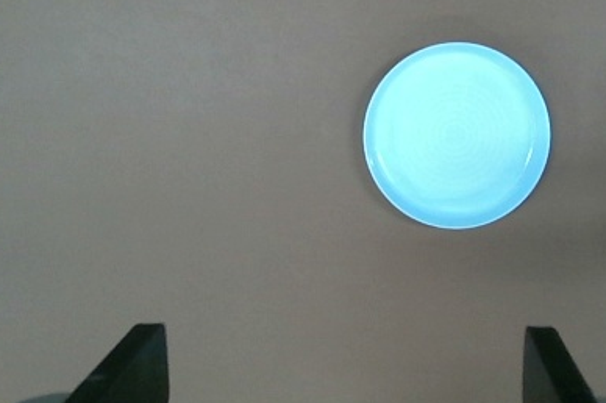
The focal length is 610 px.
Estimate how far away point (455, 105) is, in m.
0.61
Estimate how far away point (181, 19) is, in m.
0.61
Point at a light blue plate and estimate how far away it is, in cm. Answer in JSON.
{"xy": [456, 121], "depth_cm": 61.5}
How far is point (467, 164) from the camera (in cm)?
61.8
